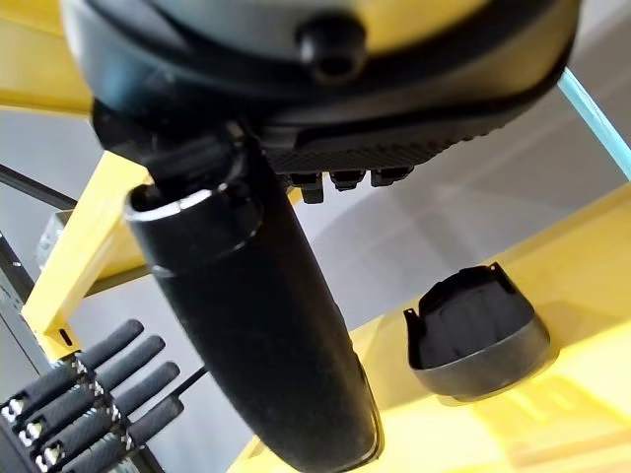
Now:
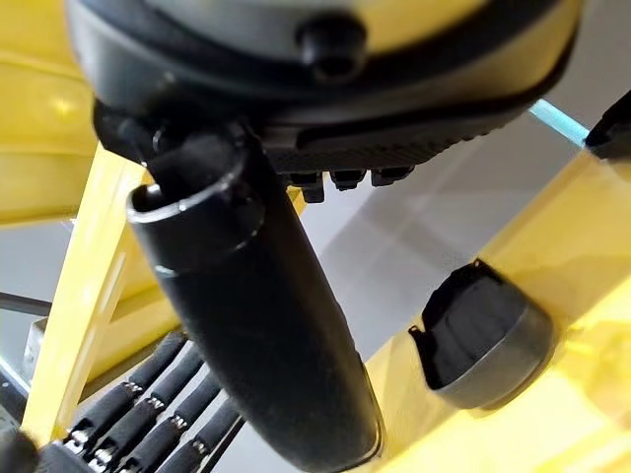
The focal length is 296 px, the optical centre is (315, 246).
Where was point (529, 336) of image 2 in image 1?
[523, 347]
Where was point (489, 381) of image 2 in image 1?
[471, 377]
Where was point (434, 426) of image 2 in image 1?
[405, 401]
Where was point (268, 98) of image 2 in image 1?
on the gripper
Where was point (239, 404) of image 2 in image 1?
on the gripper
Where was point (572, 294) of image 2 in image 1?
[576, 319]
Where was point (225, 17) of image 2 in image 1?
on the gripper
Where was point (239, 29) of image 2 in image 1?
on the gripper
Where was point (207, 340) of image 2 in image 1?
on the gripper
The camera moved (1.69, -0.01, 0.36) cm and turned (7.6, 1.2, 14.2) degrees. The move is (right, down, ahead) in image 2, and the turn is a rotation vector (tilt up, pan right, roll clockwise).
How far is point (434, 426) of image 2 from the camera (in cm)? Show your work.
Same point in image 1: (405, 401)
Lens distortion: small
Without the rotation = (405, 401) rotated by (-7.6, -1.2, -14.2) degrees = (448, 424)
Parallax in x = 448 - 434 = 14 px
Pixels from centre = 448 - 315 = 133 px
Depth = (focal length · move right - pixels from centre · move ahead) / parallax = (296 · 1.69 - 133 · 0.36) / 14 = (500.24 - 47.88) / 14 = 452.36 / 14 = 32.3 cm
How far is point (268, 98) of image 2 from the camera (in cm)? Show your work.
Same point in image 1: it moves with the camera, so can't triangulate
Depth ≈ 4.8 cm
